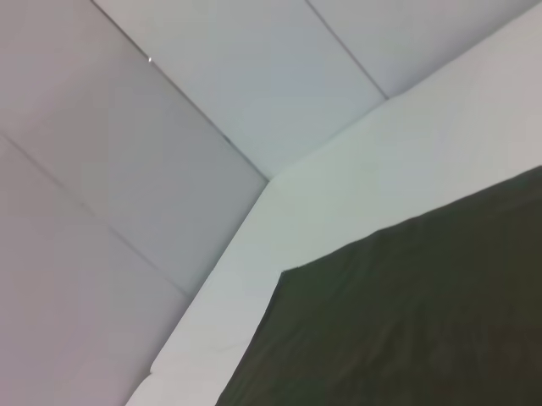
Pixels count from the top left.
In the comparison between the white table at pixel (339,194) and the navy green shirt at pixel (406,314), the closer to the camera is the navy green shirt.
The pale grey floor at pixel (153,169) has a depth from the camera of 111 cm.
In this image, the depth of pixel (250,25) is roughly 104 cm.
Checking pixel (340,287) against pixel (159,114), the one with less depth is pixel (340,287).
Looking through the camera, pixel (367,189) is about 79 cm away.
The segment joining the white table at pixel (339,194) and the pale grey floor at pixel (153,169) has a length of 45 cm.
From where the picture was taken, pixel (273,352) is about 62 cm away.
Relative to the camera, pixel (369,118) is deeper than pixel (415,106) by 15 cm.
